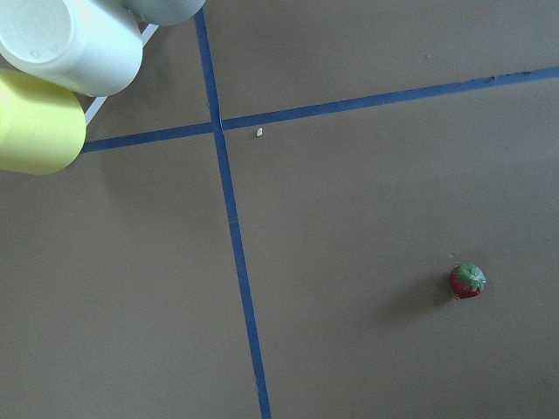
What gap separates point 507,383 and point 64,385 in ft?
1.461

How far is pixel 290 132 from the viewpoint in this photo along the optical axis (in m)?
0.387

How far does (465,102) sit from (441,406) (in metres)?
0.301

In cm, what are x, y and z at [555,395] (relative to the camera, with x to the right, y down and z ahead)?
(27.8, 18.6, 40.7)

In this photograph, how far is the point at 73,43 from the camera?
23.1cm

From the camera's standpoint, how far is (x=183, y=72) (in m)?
0.382

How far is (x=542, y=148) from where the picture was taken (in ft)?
1.270

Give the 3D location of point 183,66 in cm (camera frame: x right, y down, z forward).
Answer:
(-9.0, -13.6, 38.2)

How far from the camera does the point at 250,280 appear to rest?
15.69 inches

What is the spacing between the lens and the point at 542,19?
0.377 meters

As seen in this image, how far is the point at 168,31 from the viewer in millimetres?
379

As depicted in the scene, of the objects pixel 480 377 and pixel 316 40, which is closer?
pixel 316 40

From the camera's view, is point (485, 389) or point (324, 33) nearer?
point (324, 33)

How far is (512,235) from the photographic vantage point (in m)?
0.394

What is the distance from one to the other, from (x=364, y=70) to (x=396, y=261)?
0.185 meters

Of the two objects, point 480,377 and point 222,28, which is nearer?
point 222,28

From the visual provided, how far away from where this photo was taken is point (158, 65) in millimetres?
382

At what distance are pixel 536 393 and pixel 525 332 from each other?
66mm

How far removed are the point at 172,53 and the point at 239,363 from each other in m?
0.307

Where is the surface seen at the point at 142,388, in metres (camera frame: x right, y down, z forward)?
(-0.138, 0.178, 0.408)

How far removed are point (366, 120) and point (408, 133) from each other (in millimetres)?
42
